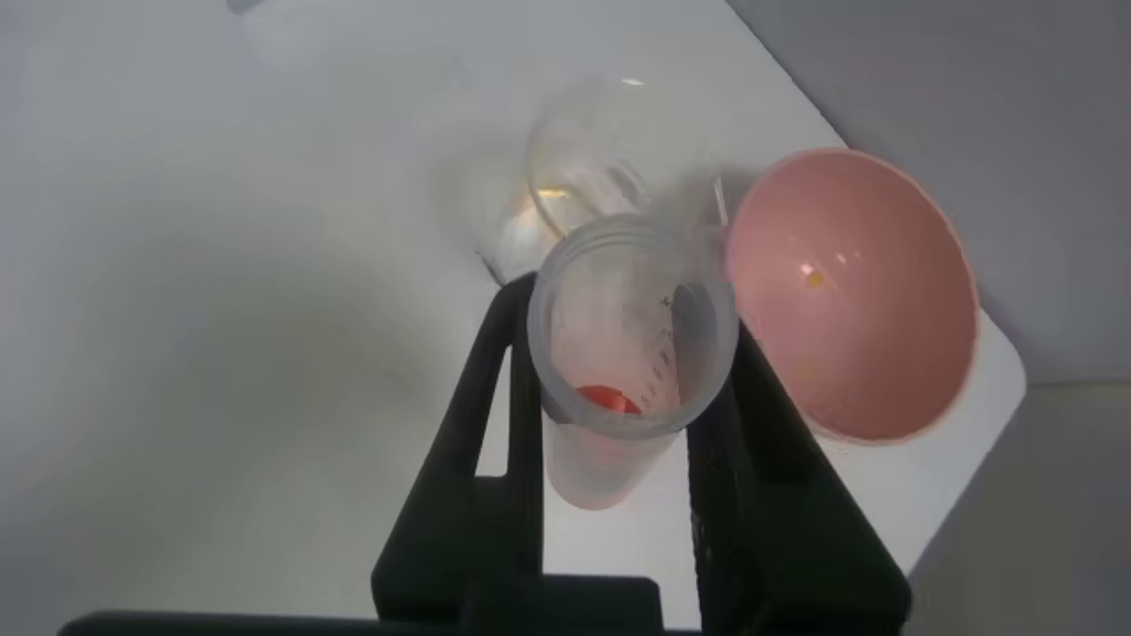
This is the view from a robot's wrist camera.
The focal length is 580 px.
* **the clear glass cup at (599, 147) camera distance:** 342 mm
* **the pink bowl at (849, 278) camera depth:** 342 mm
